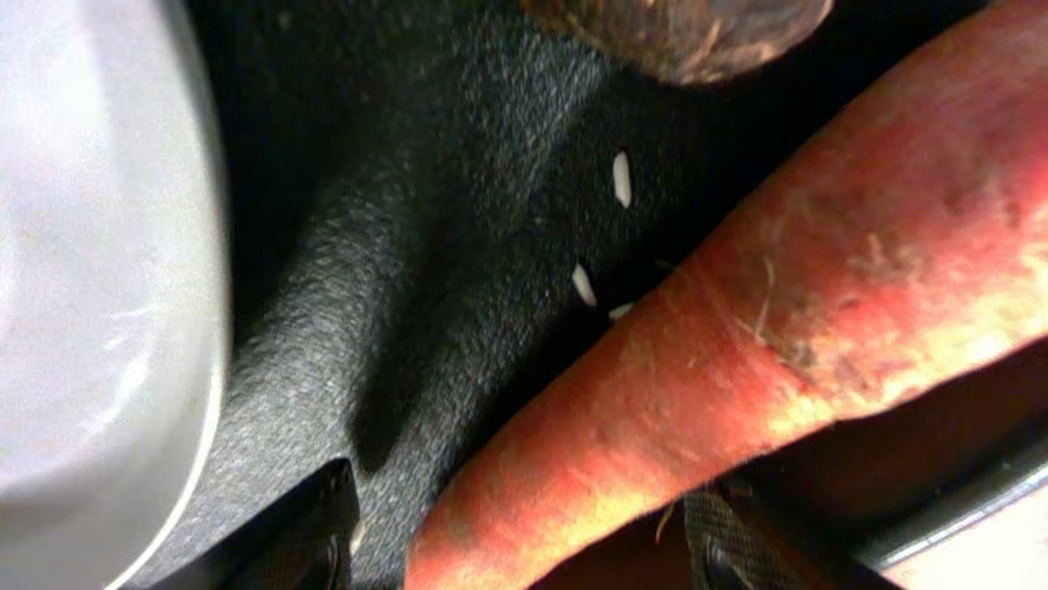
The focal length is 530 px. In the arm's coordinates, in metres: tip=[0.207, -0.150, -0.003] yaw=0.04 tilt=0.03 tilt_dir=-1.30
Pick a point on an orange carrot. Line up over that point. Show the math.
Orange carrot: pixel (786, 328)
Where the gripper would land: (519, 484)
Error right in the image: about 0.028 m
Error up in the image: about 0.046 m
Image right, in the arm's axes = (cos(yaw), sin(yaw)) = (cos(0.04), sin(0.04)) = (0.999, 0.040)
Image up, in the arm's axes = (-sin(yaw), cos(yaw)) = (-0.040, 0.999)
Move = error right * image right + error up * image up = 0.028 * (0.999, 0.040) + 0.046 * (-0.040, 0.999) = (0.026, 0.047) m
Goal = tip + move = (0.207, -0.150) + (0.026, 0.047) = (0.233, -0.103) m
Length of the move = sqrt(0.026^2 + 0.047^2) = 0.054 m
Lined up already (within 0.02 m)? 0.054 >= 0.02, so no
